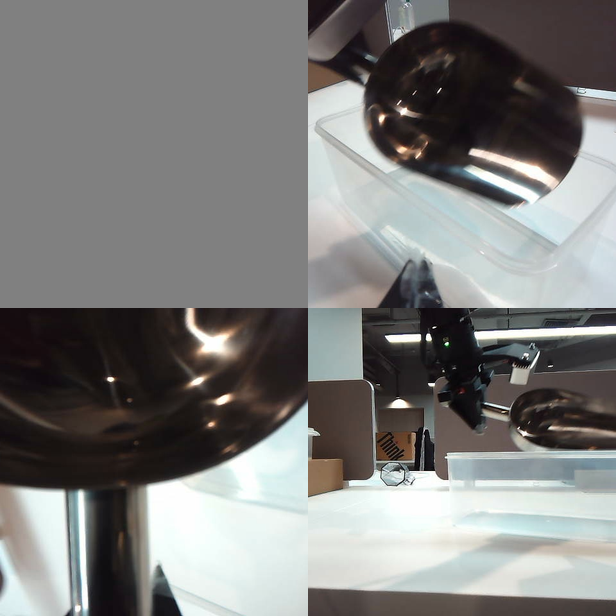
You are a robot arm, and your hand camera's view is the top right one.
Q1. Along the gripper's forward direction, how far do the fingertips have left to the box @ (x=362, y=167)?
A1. 14.8 centimeters

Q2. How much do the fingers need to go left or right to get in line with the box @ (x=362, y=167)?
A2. Left: 6.1 centimeters

